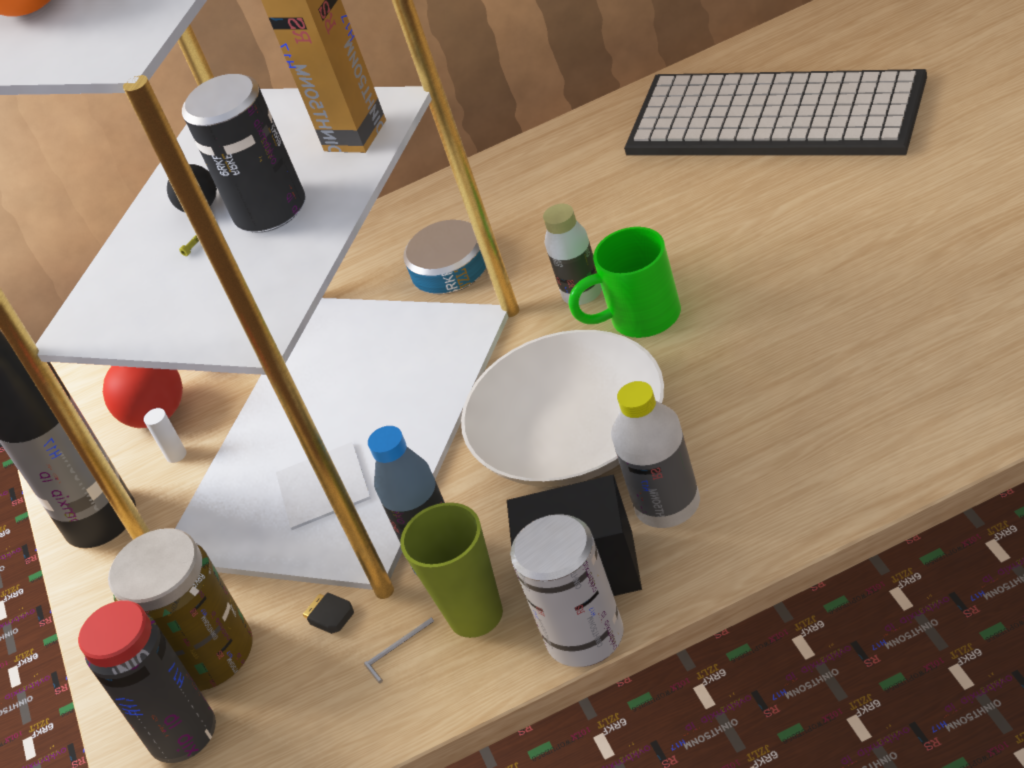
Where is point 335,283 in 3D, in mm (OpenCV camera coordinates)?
(-188, -107, 1859)

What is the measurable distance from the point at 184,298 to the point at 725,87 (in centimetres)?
72.7

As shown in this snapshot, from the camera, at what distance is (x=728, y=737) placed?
2292 mm

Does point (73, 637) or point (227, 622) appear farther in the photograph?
point (73, 637)

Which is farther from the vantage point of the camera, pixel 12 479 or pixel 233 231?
pixel 12 479

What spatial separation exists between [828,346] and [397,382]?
1.372ft

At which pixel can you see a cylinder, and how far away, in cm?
[165,435], 169.8 cm

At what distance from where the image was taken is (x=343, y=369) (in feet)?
5.72

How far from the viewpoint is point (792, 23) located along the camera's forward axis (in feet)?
6.50

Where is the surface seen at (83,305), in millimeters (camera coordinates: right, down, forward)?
(-360, -66, 1466)

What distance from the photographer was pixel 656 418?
1433mm

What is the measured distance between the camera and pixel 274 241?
4.793 feet

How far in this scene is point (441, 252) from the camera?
1.79m

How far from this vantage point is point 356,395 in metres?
1.71

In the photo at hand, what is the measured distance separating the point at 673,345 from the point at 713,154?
28.3 centimetres

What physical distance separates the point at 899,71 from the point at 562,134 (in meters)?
0.37

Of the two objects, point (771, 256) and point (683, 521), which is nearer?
point (683, 521)

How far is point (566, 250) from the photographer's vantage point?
168.5 cm
